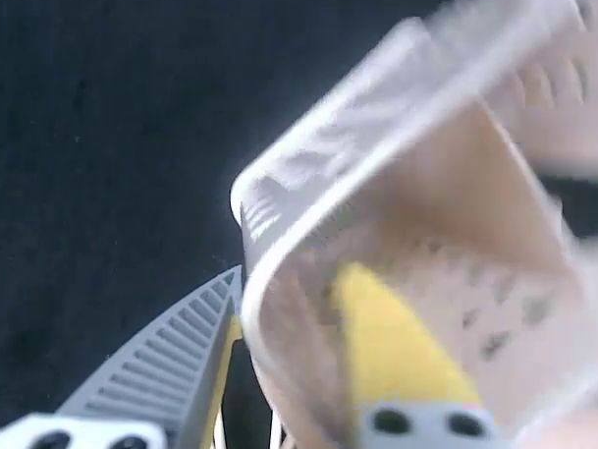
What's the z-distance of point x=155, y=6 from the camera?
about 217 mm
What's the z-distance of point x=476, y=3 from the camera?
about 246 mm
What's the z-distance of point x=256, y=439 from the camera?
about 256 mm
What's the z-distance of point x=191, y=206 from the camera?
about 233 mm
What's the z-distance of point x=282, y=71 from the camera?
about 233 mm
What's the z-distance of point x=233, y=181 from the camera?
about 235 mm
